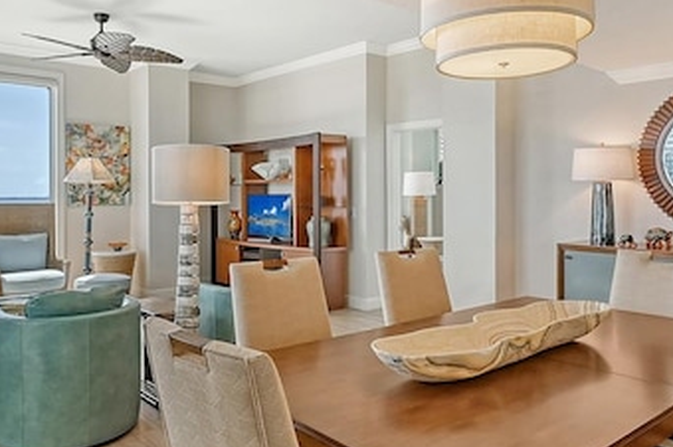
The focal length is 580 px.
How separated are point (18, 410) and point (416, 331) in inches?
75.0

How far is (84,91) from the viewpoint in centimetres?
637

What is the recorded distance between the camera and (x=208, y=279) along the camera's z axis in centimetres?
722

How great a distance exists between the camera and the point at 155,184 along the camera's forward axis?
10.5 ft

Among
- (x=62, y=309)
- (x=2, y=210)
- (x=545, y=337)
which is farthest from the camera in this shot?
(x=2, y=210)

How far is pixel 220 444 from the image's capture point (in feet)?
3.60

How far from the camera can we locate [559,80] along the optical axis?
465 cm

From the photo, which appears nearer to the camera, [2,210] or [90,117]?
[2,210]

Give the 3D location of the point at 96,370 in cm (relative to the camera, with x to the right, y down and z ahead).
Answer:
(-116, 71, 281)

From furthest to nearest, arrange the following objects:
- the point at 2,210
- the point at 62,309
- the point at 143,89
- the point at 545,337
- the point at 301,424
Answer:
the point at 143,89 → the point at 2,210 → the point at 62,309 → the point at 545,337 → the point at 301,424

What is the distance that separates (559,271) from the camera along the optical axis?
13.9 ft

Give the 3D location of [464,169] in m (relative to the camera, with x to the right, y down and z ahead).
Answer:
(1.08, -0.47, 4.96)

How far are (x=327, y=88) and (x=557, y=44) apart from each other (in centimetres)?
459

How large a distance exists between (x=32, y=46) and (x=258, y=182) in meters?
2.74

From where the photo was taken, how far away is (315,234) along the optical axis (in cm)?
591

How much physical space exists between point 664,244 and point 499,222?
1.18m

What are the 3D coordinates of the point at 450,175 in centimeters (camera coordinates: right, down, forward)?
(98, -43, 506)

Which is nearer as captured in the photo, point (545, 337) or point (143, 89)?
point (545, 337)

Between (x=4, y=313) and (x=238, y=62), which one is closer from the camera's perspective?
(x=4, y=313)

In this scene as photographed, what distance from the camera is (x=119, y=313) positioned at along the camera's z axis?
2.88 metres

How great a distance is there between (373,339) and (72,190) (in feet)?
17.3

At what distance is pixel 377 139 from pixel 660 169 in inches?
104

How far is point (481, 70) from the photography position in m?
2.08
